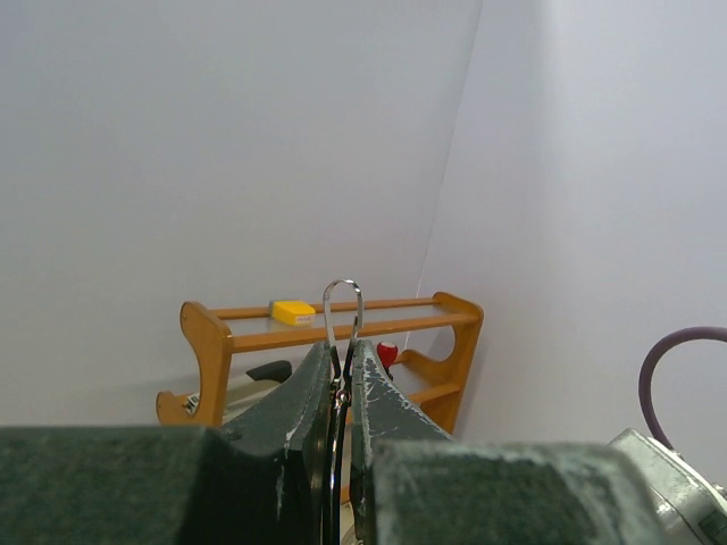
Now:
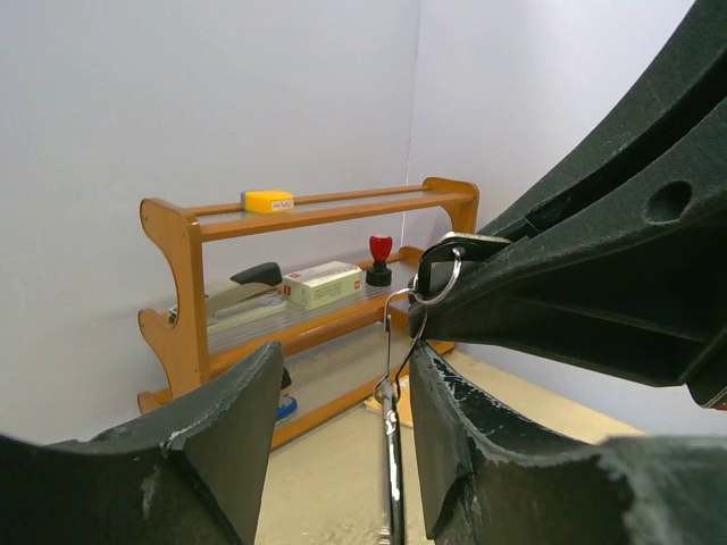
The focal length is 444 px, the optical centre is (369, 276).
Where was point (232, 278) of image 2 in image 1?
[248, 373]
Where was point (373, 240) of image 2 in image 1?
[380, 347]
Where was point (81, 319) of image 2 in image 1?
[104, 390]
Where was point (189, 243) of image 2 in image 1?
[221, 352]
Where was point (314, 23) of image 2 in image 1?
[356, 151]
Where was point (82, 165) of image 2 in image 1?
[138, 256]
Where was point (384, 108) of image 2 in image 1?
[407, 223]
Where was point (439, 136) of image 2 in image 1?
[453, 254]
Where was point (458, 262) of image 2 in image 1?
moved
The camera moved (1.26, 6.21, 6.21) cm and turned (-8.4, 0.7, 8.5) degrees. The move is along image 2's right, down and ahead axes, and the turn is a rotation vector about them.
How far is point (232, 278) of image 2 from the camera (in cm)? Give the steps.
Same point in image 1: (248, 373)
Lens distortion: small
Without the rotation = (248, 373) rotated by (8.4, -0.7, -8.5) degrees = (256, 324)
Parallax in y = 324 − 278 = 46 px
Pixels from centre = 324 − 276 = 48 px
Depth = (focal length × move down − pixels from centre × move ahead) ÷ parallax = (444 × 6.21 − 48 × 6.21) ÷ 46 = (2757.24 − 298.08) ÷ 46 = 2459.16 ÷ 46 = 53.5 cm
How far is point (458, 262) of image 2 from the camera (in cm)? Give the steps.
Same point in image 1: it moved, so can't triangulate
Depth ≈ 13.0 cm
